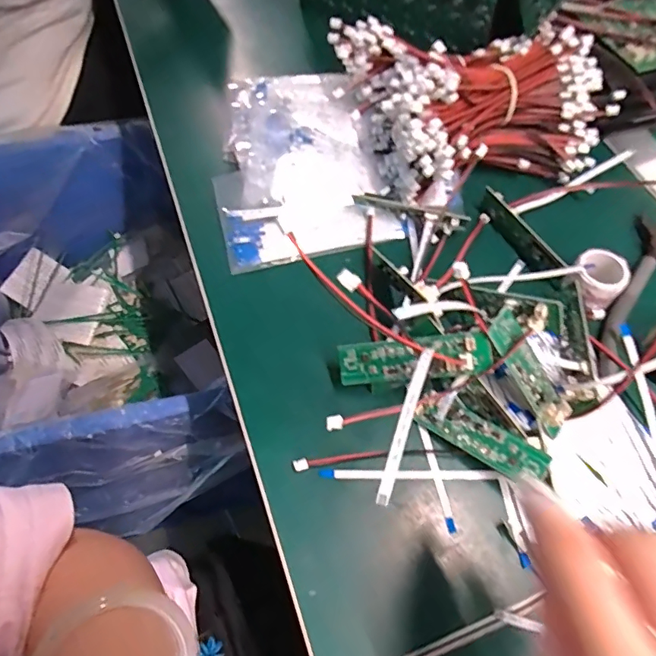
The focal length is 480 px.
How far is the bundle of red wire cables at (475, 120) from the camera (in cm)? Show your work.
Endpoints: (351, 87), (626, 93)
Physical span ≈ 20.3 cm
Span in the image = √((626 - 351)² + (93 - 87)²) = 275 px
Distance = focal length · physical span / span in the image = 480 · 20.3 / 275 = 35.4 cm
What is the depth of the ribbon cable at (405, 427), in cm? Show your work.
Endpoints: (427, 348), (379, 504)
Physical span ≈ 6.6 cm
Span in the image = √((427 - 379)² + (504 - 348)²) = 163 px
Distance = focal length · physical span / span in the image = 480 · 6.6 / 163 = 19.4 cm
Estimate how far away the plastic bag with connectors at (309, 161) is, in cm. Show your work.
Endpoints: (292, 75), (292, 263)
Physical span ≈ 13.9 cm
Span in the image = 263 - 75 = 188 px
Distance = focal length · physical span / span in the image = 480 · 13.9 / 188 = 35.5 cm
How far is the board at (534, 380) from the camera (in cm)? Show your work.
Endpoints: (494, 317), (560, 429)
Physical span ≈ 7.2 cm
Span in the image = √((560 - 494)² + (429 - 317)²) = 130 px
Distance = focal length · physical span / span in the image = 480 · 7.2 / 130 = 26.6 cm
